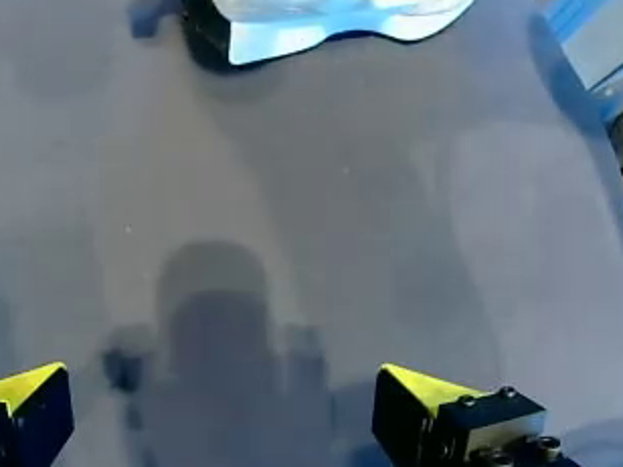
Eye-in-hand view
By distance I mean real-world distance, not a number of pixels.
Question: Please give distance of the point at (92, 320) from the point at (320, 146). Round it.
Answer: Approximately 20 centimetres

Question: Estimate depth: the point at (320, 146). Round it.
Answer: Approximately 30 centimetres

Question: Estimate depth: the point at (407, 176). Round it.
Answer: Approximately 31 centimetres

